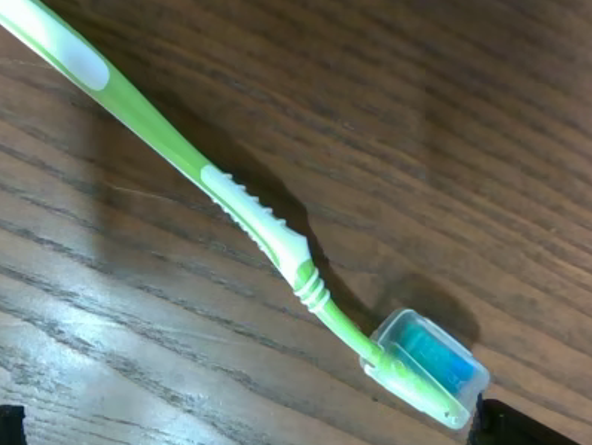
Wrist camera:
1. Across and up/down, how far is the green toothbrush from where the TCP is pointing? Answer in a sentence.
It needs 0.052 m left and 0.075 m up.
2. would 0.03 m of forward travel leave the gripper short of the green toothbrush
yes
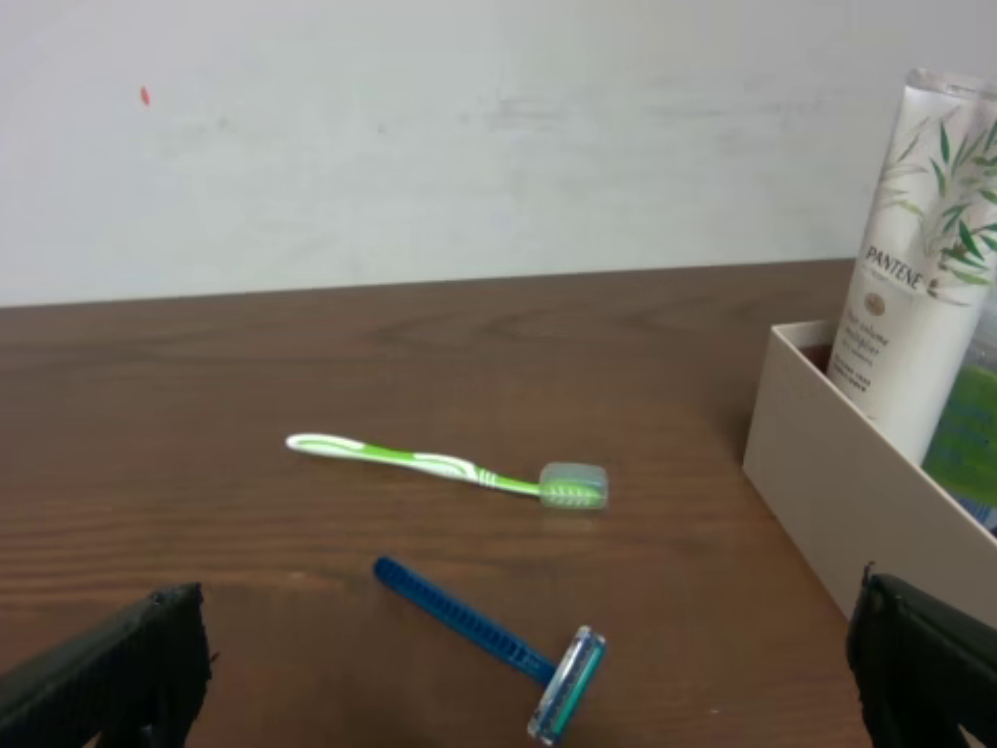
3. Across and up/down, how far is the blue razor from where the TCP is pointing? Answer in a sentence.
It needs 0.019 m right and 0.145 m down.
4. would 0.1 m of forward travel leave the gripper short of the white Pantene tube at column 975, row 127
yes
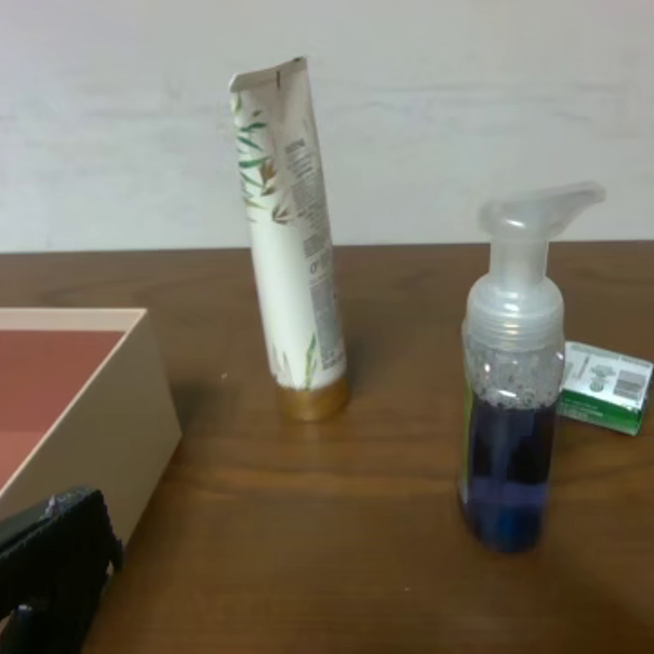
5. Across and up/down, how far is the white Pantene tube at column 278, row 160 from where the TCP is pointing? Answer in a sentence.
It needs 0.055 m left and 0.023 m up.
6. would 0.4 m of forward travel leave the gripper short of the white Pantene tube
no
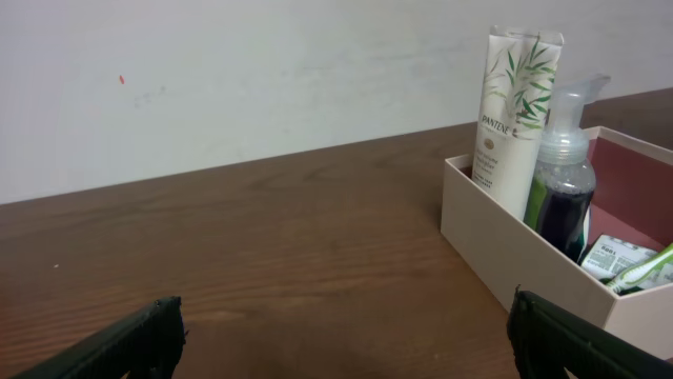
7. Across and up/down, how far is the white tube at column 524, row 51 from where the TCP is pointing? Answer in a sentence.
It needs 0.131 m right and 0.055 m up.
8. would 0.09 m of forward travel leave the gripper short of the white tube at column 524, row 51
yes
